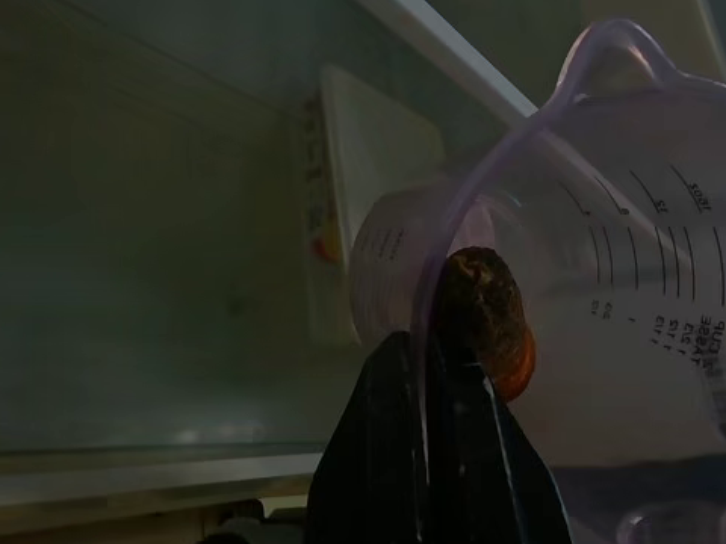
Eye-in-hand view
What's the spatial distance between the spot at pixel (384, 503) and the spot at pixel (672, 215)? Report lengths in m.
They're about 0.125 m apart.
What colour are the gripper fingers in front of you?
Black
delta depth the spot at pixel (672, 215) vs the spot at pixel (413, 455)? Report lengths in m.
Approximately 0.083 m.
Could you estimate how far the spot at pixel (648, 309) is from the camera? Report lengths in m.
Depth: 0.163 m.
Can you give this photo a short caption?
Gripper reaching into a clear measuring cup
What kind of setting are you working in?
It is a dimly lit spot with a pale, shelf-like surface that has light-coloured edges.
